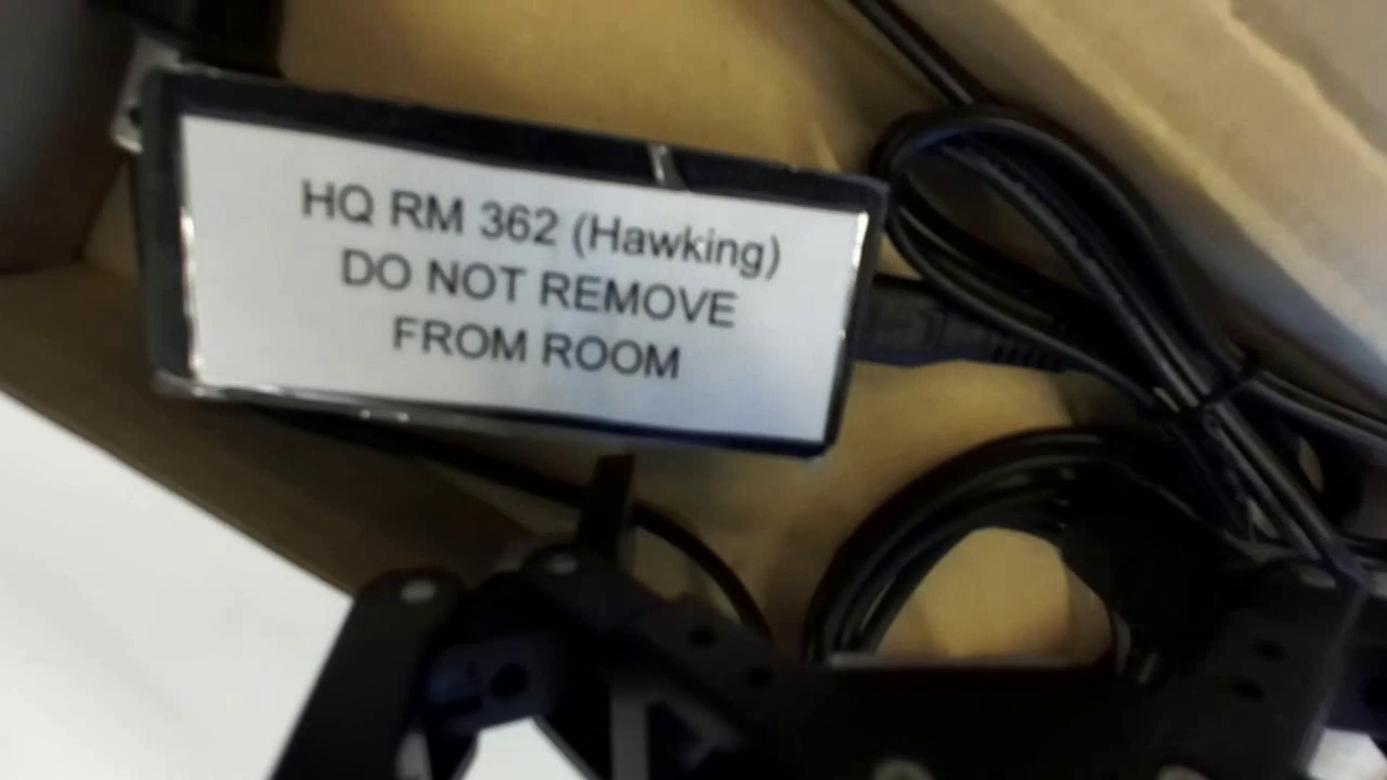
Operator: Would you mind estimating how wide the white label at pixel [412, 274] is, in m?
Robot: I'd estimate 0.038 metres.
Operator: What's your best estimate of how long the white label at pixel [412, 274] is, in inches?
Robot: Best guess, 4.1 inches.
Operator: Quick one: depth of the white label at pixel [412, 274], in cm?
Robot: Close to 12.4 centimetres.
